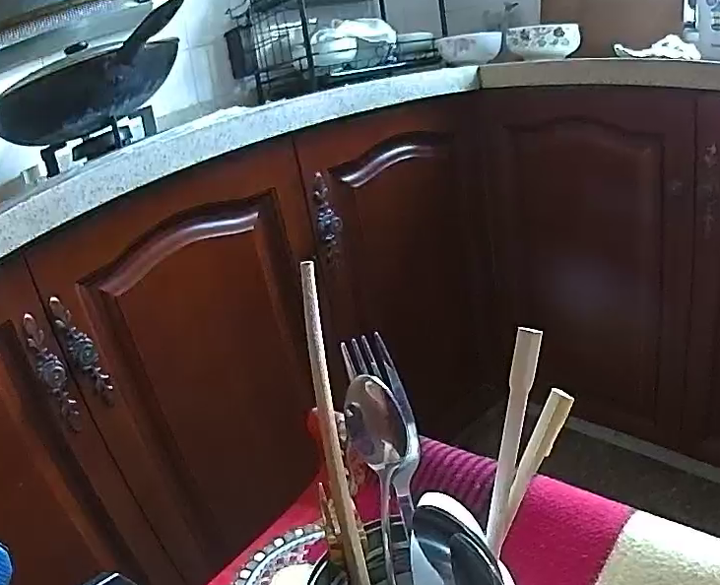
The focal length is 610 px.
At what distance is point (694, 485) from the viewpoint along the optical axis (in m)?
0.973

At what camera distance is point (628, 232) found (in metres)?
0.941

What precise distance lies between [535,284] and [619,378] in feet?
0.795

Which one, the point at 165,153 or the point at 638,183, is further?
the point at 638,183

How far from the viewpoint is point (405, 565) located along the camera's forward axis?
0.238m

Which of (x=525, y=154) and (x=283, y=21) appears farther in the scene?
(x=283, y=21)

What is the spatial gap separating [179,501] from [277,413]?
0.200m

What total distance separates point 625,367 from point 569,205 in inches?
12.68

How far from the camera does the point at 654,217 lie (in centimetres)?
89.6

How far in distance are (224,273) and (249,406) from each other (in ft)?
0.658

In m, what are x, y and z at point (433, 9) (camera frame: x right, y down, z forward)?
(0.139, -0.753, 1.471)

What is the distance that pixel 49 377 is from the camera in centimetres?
67.6

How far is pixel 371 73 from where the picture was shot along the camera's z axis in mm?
1330

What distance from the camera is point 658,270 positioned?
36.27 inches

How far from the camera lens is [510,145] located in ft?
3.482

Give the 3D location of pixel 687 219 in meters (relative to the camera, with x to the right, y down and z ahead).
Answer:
(0.489, -0.140, 0.849)

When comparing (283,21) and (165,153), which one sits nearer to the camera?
(165,153)

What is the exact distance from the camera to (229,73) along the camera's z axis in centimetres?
134.3

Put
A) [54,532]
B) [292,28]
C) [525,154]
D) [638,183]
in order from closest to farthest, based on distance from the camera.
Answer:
[54,532] < [638,183] < [525,154] < [292,28]

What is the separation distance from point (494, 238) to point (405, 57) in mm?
546

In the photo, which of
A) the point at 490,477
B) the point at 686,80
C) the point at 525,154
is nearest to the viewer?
the point at 490,477

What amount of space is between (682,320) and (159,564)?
0.913m

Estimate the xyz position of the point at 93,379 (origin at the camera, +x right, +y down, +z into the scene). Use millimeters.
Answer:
(-340, 84, 715)
